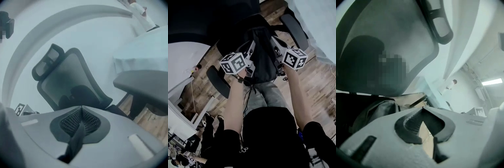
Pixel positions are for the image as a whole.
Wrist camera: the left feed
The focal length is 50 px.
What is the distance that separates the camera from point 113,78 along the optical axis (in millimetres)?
594

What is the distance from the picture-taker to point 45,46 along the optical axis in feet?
1.259

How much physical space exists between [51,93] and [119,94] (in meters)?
0.892

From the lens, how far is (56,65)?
380 mm

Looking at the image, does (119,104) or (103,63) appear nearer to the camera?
(103,63)

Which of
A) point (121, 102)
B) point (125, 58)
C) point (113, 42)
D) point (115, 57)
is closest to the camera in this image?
point (125, 58)

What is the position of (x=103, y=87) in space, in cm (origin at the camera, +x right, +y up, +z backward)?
(24.2, -3.8, -58.3)

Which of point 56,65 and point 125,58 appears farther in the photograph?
point 56,65

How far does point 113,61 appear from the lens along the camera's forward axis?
1.832 ft

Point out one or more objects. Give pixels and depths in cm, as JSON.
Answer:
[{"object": "backrest", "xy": [71, 82], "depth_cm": 38.5}]

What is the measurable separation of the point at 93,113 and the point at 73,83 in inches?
13.06

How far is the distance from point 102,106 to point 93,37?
762 mm

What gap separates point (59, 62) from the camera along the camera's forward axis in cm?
37.6

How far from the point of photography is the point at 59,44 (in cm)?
41.2

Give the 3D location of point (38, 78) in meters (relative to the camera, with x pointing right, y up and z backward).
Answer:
(-0.425, 0.046, -0.364)

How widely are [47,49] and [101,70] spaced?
2.148 feet

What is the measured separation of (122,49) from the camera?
1.836 feet

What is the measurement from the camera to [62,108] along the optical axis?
1.273 feet
